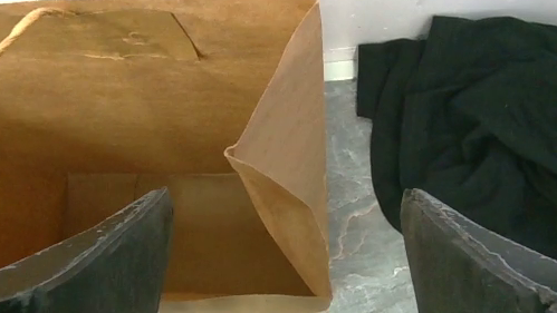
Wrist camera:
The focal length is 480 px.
measured fingertip distance to the black cloth at (525, 133):
11.6 in
